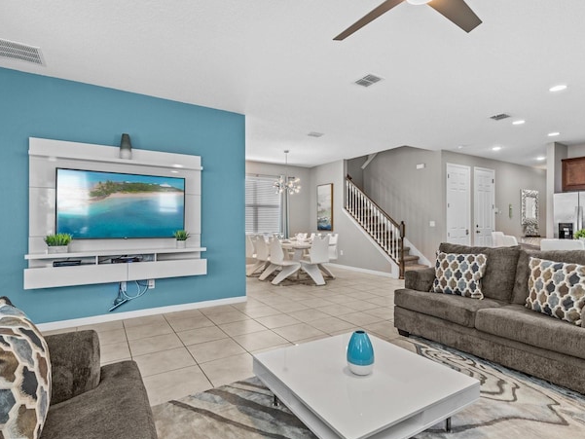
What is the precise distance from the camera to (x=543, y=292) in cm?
263

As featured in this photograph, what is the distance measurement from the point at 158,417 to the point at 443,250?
10.1 ft

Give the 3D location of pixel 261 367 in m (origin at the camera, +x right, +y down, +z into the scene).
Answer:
(-0.19, 0.92, 2.09)

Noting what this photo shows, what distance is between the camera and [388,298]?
518 cm

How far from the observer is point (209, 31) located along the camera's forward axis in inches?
111

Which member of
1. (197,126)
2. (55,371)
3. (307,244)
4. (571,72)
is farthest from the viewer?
(307,244)

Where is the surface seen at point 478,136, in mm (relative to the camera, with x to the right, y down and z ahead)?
(3472, -1547, 6308)

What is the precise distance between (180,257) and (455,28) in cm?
386

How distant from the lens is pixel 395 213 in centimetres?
861

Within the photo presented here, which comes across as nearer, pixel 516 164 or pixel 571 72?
pixel 571 72

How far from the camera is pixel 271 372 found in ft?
6.28

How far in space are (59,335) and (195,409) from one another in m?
0.96

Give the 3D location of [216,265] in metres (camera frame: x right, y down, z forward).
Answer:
(-1.07, 0.64, 4.76)

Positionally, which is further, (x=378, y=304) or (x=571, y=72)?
(x=378, y=304)

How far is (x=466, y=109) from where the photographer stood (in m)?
4.78

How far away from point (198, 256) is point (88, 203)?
1.44 meters

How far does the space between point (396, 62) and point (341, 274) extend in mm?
5113

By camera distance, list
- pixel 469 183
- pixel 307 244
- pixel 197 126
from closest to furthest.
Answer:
pixel 197 126
pixel 307 244
pixel 469 183

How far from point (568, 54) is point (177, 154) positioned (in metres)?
4.37

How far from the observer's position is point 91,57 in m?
3.25

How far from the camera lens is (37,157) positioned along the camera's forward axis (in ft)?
11.8

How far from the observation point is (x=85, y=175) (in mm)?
3838

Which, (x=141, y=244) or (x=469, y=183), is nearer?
(x=141, y=244)
